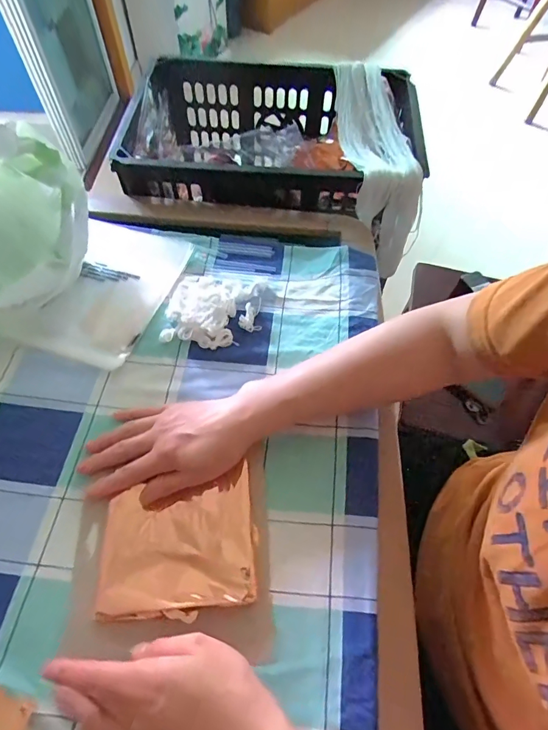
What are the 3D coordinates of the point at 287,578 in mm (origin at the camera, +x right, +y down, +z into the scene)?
(11, 179, 339)

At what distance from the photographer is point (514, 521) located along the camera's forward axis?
0.281 metres

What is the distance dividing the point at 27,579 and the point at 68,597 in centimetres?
4.2

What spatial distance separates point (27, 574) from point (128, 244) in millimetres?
390

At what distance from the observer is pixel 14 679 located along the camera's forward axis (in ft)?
0.968

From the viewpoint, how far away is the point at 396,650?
0.371 m

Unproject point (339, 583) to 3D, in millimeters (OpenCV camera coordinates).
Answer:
(54, 181, 336)

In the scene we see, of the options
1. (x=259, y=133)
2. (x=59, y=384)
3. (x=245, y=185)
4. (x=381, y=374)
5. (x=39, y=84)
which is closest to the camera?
(x=381, y=374)

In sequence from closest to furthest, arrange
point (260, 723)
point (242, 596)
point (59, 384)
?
point (260, 723) → point (242, 596) → point (59, 384)

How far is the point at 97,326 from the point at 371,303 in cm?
32.1

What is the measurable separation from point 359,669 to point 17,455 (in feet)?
1.153

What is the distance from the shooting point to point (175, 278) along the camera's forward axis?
0.511m

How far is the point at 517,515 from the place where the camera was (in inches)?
10.88

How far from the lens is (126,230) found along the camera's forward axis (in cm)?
55.0

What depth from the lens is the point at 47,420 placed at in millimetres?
410

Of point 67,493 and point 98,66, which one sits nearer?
point 67,493

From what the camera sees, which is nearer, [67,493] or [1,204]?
[67,493]

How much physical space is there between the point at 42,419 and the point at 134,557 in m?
0.173

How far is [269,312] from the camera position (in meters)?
0.481

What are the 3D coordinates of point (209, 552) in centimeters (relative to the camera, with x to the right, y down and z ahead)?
(-5.4, 15.7, 33.9)

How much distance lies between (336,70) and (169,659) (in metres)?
0.852

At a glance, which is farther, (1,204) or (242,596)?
(1,204)

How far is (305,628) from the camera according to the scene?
32.0 cm
